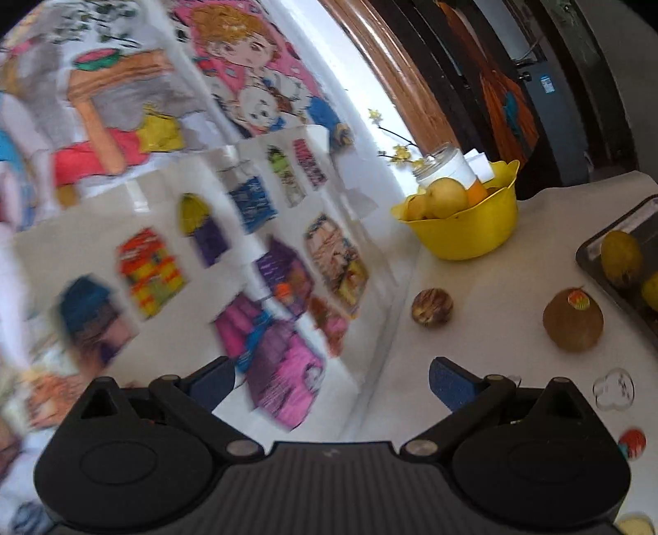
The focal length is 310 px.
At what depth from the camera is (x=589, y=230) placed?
1.009 ft

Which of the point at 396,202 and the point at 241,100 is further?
the point at 396,202

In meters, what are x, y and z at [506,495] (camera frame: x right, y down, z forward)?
(0.031, 0.038, 0.038)

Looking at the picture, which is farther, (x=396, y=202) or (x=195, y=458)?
(x=396, y=202)

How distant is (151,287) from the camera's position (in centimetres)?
16.1

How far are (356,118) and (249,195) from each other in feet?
1.091

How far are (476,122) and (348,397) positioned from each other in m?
0.742

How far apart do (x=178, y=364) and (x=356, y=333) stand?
18.8cm

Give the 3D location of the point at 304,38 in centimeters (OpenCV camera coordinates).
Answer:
(-4.9, -44.6, 41.6)

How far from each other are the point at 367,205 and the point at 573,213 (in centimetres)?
33.2

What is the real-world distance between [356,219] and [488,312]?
202mm

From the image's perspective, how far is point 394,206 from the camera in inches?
19.41

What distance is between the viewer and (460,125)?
62.4 centimetres

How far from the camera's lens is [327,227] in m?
0.328

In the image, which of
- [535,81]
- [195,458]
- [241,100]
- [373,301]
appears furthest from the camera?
[535,81]

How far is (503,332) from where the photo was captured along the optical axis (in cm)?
28.6

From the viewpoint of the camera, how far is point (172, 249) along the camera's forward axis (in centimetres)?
17.8

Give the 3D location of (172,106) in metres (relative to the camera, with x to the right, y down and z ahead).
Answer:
(-0.134, -0.151, 0.199)

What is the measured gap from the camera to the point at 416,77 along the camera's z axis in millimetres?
425

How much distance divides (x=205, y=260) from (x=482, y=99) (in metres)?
0.873

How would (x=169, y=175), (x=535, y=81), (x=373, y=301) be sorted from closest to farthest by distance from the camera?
1. (x=169, y=175)
2. (x=373, y=301)
3. (x=535, y=81)

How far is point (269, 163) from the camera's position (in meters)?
0.274

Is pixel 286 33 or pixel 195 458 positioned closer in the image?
pixel 195 458
